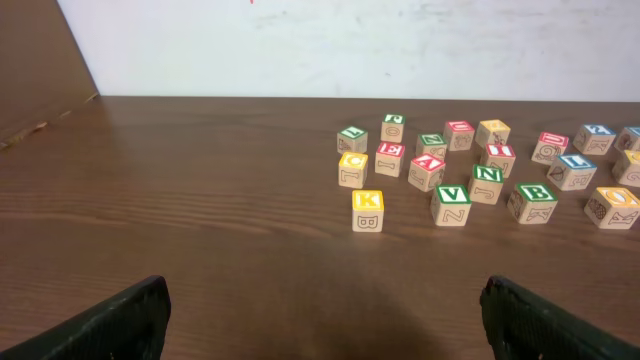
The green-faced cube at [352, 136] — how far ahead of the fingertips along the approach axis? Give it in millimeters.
Approx. 336 millimeters.
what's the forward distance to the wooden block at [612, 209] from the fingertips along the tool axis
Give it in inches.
Approx. 7.6 inches.
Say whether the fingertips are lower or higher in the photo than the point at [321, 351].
Higher.
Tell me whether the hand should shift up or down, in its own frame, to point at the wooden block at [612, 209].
Down.
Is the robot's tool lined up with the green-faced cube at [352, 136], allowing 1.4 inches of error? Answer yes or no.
No.
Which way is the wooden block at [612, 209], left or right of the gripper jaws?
Right.
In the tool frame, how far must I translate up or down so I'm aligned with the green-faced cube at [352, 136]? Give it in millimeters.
64 millimeters down.
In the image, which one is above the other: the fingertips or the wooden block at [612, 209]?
The wooden block at [612, 209].
